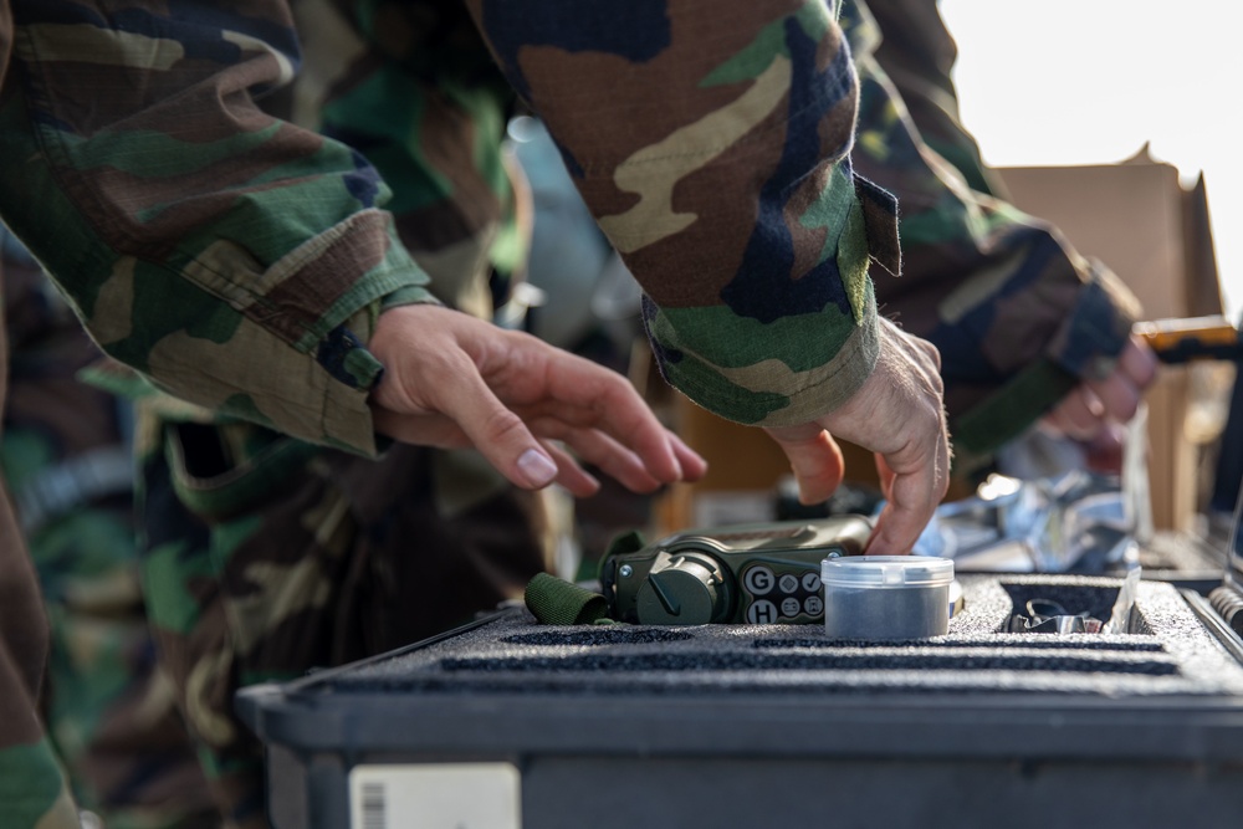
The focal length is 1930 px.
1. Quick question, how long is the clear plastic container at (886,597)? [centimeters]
Around 5.9 centimetres
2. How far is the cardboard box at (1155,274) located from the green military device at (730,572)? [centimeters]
Around 114.1 centimetres
